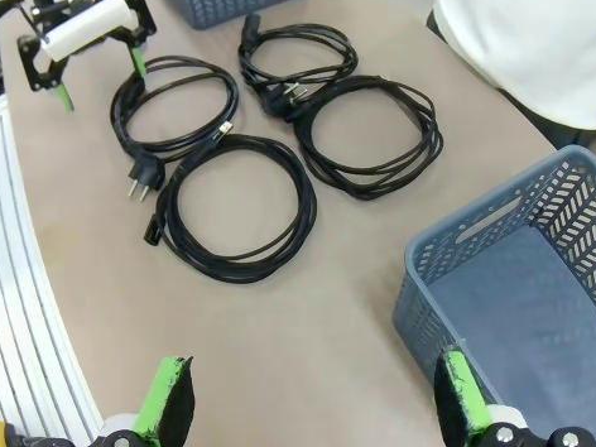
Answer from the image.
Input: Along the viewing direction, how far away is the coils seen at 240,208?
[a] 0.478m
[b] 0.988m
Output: [a] 0.478m
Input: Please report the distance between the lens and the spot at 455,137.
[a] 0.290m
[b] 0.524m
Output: [b] 0.524m
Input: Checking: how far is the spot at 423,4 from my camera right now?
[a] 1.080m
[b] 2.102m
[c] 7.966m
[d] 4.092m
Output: [b] 2.102m
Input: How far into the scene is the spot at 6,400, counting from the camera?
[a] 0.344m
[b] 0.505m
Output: [b] 0.505m
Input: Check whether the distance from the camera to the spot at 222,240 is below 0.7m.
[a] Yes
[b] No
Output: [a] Yes
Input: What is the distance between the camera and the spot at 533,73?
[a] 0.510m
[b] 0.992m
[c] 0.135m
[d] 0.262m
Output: [a] 0.510m
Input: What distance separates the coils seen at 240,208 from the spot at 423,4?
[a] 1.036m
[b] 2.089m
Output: [b] 2.089m
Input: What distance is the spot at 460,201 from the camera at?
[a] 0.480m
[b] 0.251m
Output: [a] 0.480m
